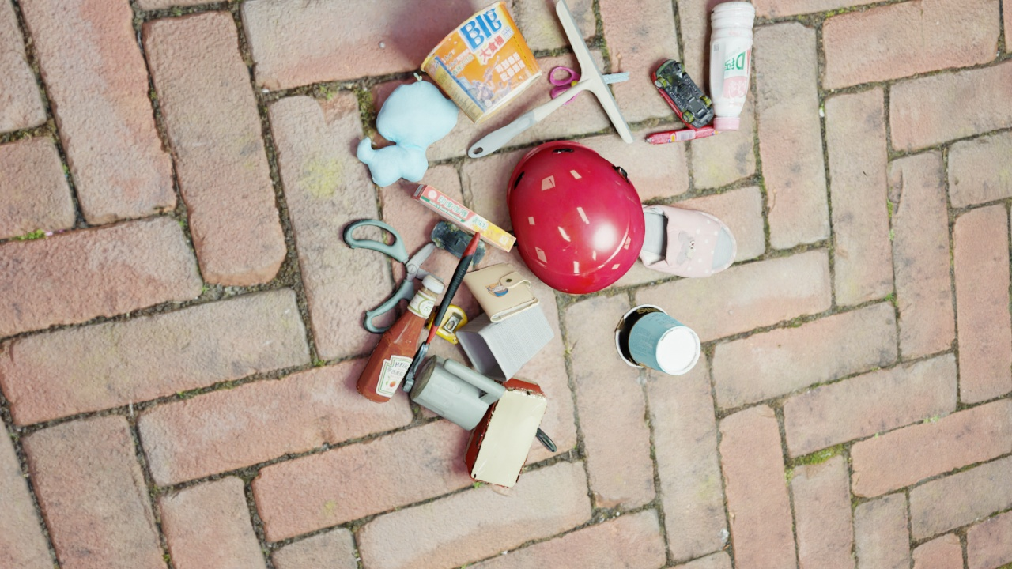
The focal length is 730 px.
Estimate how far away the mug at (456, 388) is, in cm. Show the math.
Edge pixels: (421, 364), (495, 402)
Physical size ≈ 12.7 cm
Size in pixels = sqrt((495 - 421)^2 + (402 - 364)^2) = 83 px
Distance from the camera = focal length * physical size / size in pixels = 730 * 12.7 / 83 = 111.7 cm
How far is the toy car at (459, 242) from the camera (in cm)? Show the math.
Edge pixels: (433, 228), (483, 257)
Physical size ≈ 8.9 cm
Size in pixels = sqrt((483 - 433)^2 + (257 - 228)^2) = 58 px
Distance from the camera = focal length * physical size / size in pixels = 730 * 8.9 / 58 = 112.0 cm
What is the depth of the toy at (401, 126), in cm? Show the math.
Edge pixels: (436, 86), (375, 184)
Physical size ≈ 16.9 cm
Size in pixels = sqrt((436 - 375)^2 + (184 - 86)^2) = 115 px
Distance from the camera = focal length * physical size / size in pixels = 730 * 16.9 / 115 = 107.3 cm
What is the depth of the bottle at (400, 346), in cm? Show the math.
Edge pixels: (433, 276), (370, 400)
Physical size ≈ 21.0 cm
Size in pixels = sqrt((433 - 370)^2 + (400 - 276)^2) = 139 px
Distance from the camera = focal length * physical size / size in pixels = 730 * 21.0 / 139 = 110.3 cm
